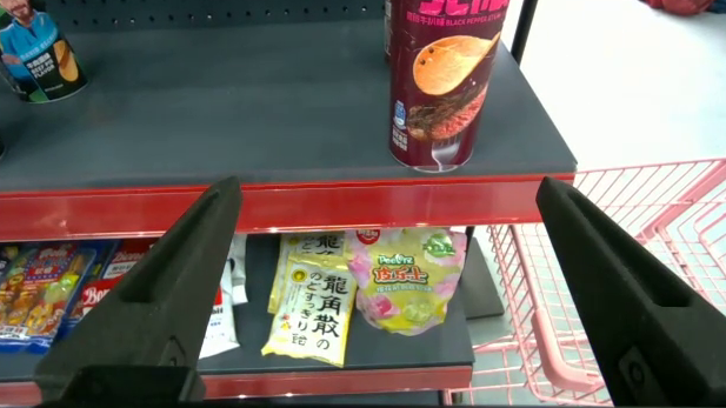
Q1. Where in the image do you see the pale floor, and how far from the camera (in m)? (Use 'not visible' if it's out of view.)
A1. x=619, y=73, 2.223m

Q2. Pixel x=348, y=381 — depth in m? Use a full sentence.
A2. As far as I can tell, pixel x=348, y=381 is 0.612m from the camera.

